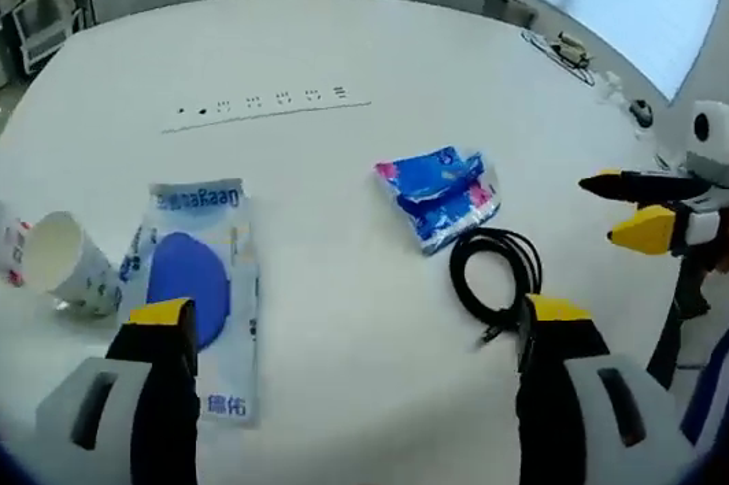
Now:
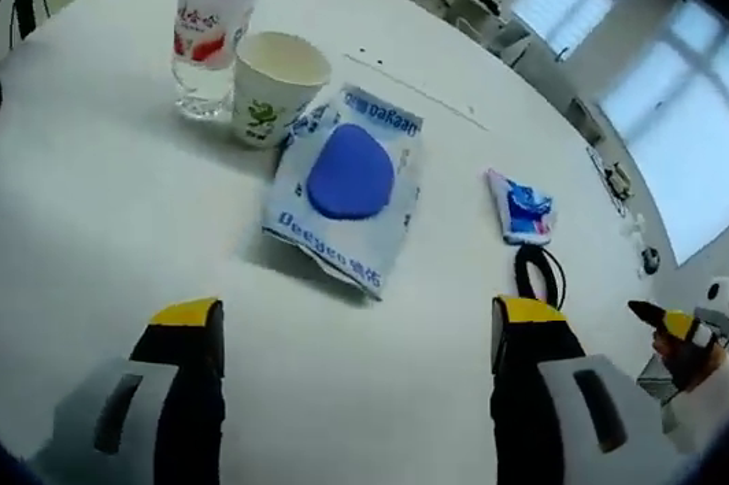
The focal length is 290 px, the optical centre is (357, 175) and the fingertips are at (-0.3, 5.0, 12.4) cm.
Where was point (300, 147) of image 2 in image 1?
[131, 295]
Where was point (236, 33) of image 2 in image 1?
[15, 254]
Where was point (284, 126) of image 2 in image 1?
[101, 293]
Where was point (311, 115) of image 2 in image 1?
[132, 249]
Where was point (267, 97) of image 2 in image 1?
[62, 297]
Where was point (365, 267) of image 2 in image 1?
[226, 397]
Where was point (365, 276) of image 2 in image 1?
[226, 408]
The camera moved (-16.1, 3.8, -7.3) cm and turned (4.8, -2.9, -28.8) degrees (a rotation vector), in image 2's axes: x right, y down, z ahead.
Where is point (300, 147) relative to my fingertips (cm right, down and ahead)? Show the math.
In image 1: (131, 295)
Lens distortion: too large to triangulate
Depth ≈ 24.7 cm
Right of the camera = (x - centre x) * depth / focal length = (300 - 357) * 24.7 / 290 = -4.9 cm
Down from the camera = (y - centre y) * depth / focal length = (147 - 175) * 24.7 / 290 = -2.4 cm
Offset = (right, down, depth) - fingertips = (-4.9, -2.4, 24.7) - (-0.3, 5.0, 12.4) = (-4.6, -7.4, 12.3) cm
Between the fingers? no
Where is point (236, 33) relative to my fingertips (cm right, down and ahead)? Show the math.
In image 1: (15, 254)
Lens distortion: too large to triangulate
Depth ≈ 17.0 cm
Right of the camera ≈ -8.3 cm
Down from the camera ≈ -9.8 cm
Offset = (right, down, depth) - fingertips = (-8.3, -9.8, 17.0) - (-0.3, 5.0, 12.4) = (-8.0, -14.8, 4.6) cm
Between the fingers? no
